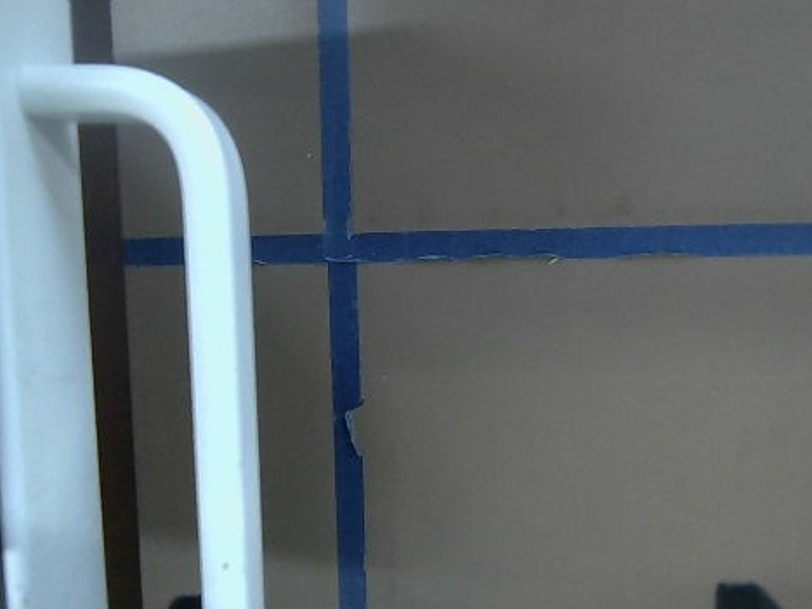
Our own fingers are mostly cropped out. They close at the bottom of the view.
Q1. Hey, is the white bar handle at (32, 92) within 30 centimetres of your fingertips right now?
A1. Yep

